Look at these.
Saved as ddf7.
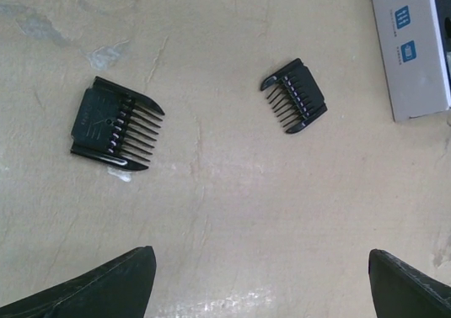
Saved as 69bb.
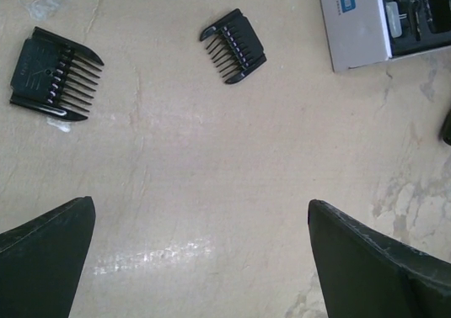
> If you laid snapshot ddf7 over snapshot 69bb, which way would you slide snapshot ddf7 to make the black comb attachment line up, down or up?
Up.
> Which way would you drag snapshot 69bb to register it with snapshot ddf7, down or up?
Down.
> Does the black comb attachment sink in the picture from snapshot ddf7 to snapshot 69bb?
No.
